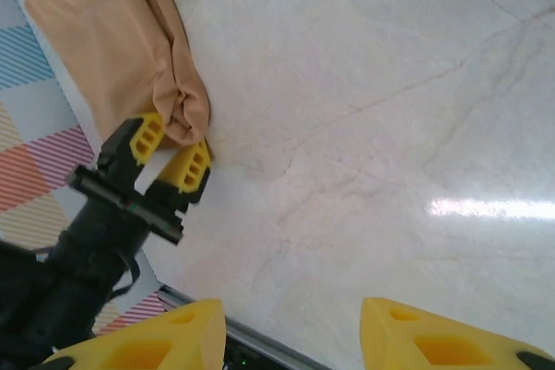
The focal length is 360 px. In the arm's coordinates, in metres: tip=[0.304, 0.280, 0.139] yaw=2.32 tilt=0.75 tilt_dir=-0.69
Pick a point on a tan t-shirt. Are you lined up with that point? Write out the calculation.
Tan t-shirt: at (106, 31)
Going straight down, the gripper lands at: (469, 149)
Offset right in the image ≈ -0.295 m
Offset up in the image ≈ 0.030 m
Image right, in the arm's axes = (cos(yaw), sin(yaw)) = (cos(2.32), sin(2.32)) = (-0.681, 0.732)
Image up, in the arm's axes = (-sin(yaw), cos(yaw)) = (-0.732, -0.681)
Move = offset right × image right + offset up × image up = -0.295 × (-0.681, 0.732) + 0.030 × (-0.732, -0.681) = (0.179, -0.236) m
New position = tip + move = (0.304, 0.280) + (0.179, -0.236) = (0.483, 0.044) m
Length of the move = √(0.179² + (-0.236)²) = 0.296 m
Lined up (within 0.02 m)? 0.296 ≥ 0.02, so no
